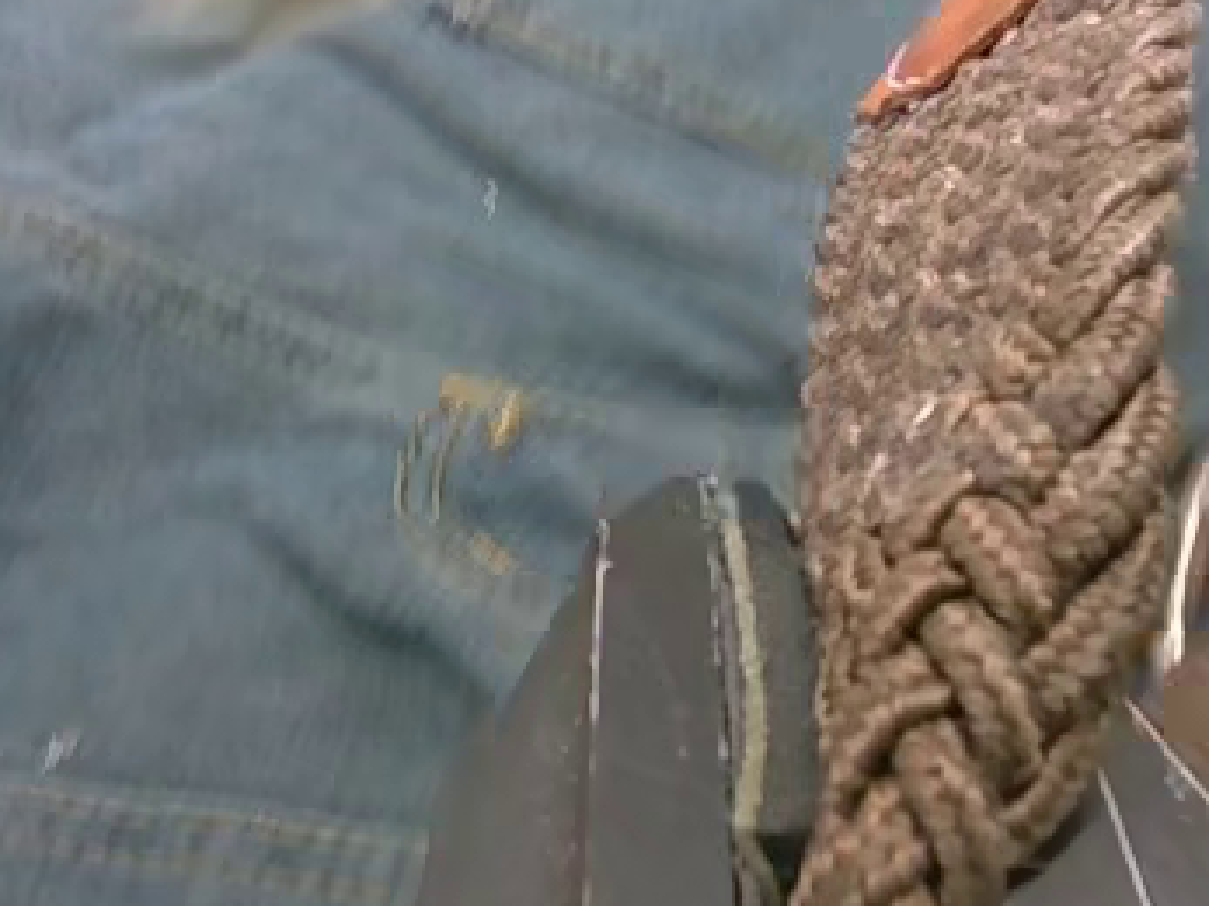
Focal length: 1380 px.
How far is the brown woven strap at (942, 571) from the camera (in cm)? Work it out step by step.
True size ≈ 1.7 cm
Edge pixels: (811, 561), (1162, 588)
Apparent size = √((1162 - 811)² + (588 - 561)²) = 352 px
Depth = focal length × true size / apparent size = 1380 × 1.7 / 352 = 6.7 cm
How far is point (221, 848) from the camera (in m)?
0.203
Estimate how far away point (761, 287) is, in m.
0.259
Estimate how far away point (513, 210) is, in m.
0.279
